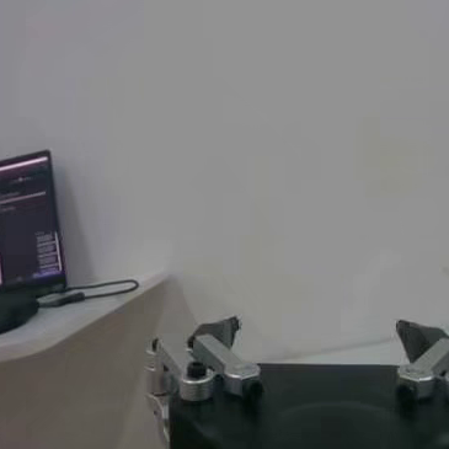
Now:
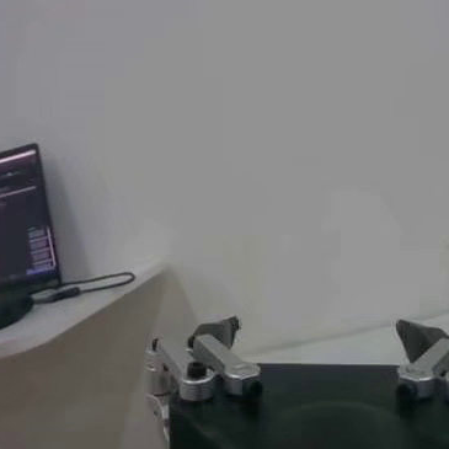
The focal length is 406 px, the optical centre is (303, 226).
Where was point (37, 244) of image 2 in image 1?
[45, 248]
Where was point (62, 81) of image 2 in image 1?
[76, 91]
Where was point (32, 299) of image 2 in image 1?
[38, 303]
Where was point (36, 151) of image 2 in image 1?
[48, 158]
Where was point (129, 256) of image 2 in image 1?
[133, 264]
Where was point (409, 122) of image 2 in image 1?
[412, 142]
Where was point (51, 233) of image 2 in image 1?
[58, 237]
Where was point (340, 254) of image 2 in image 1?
[340, 268]
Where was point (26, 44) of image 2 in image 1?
[43, 54]
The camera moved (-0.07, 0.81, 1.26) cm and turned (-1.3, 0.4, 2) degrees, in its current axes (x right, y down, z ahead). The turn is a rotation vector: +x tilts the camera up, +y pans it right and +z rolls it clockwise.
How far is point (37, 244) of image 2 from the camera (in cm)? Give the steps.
Match in image 1: (45, 248)
Lens distortion: small
Corrected for the turn = (45, 248) rotated by (1.3, -0.4, -2) degrees = (42, 248)
Disparity in x = 42 - 37 = 5 px, too small to triangulate
Depth ~ 71.3 cm
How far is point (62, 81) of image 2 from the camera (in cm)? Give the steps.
Match in image 1: (76, 91)
Lens distortion: small
Corrected for the turn = (76, 91) rotated by (1.3, -0.4, -2) degrees = (66, 88)
Disparity in y = 88 - 81 = 7 px, too small to triangulate
Depth ~ 72.8 cm
